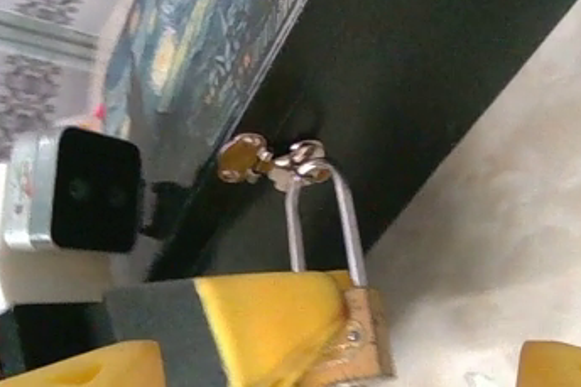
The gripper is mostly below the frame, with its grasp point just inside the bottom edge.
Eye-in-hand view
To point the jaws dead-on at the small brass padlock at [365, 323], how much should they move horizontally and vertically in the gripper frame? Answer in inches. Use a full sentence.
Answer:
Move the gripper 0.3 inches to the right and 2.3 inches down.
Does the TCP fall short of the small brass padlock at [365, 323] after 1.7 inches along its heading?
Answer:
yes
